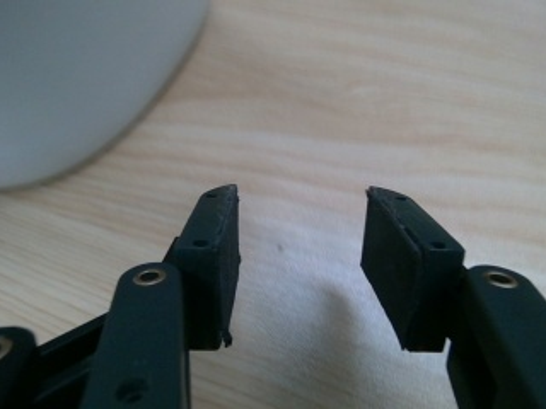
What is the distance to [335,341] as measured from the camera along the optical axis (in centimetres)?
11.5

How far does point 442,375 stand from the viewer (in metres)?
0.112

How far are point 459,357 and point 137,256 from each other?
0.100 meters

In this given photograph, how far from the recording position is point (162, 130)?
158mm

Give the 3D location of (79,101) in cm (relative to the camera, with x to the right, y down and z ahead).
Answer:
(-7.0, -3.7, 13.3)

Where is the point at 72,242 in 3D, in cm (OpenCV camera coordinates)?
(-7.0, 1.3, 12.8)

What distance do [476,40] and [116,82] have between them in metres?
0.192

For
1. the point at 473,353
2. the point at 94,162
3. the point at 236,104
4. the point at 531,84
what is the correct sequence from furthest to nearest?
the point at 531,84
the point at 236,104
the point at 94,162
the point at 473,353

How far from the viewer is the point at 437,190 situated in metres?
0.150

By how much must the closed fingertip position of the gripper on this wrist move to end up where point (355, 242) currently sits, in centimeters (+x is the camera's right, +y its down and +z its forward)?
(2.1, 0.7, 2.2)

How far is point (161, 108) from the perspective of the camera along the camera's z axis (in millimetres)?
165

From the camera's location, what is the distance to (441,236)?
7.5cm

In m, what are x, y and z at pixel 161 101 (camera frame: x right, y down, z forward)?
(-0.051, -0.047, 0.167)

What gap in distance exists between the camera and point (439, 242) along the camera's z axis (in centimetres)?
7.3

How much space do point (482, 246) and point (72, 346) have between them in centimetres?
13.4

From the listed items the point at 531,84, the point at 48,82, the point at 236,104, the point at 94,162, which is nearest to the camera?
the point at 48,82

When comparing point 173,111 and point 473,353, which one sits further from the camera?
point 173,111

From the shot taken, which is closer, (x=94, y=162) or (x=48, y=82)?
(x=48, y=82)

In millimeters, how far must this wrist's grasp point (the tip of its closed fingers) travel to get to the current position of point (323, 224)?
27

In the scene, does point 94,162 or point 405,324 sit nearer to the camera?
point 405,324

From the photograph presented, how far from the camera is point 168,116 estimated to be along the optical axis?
6.40 inches

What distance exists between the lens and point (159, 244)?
13.0 cm

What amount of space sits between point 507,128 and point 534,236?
5.7 centimetres

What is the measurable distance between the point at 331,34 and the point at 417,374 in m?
0.171

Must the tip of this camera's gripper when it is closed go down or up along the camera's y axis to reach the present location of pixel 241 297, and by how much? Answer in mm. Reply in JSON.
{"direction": "down", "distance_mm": 24}

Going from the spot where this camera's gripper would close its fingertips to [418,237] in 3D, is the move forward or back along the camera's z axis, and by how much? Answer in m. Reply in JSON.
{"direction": "back", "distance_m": 0.038}

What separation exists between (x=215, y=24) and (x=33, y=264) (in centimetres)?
15.0
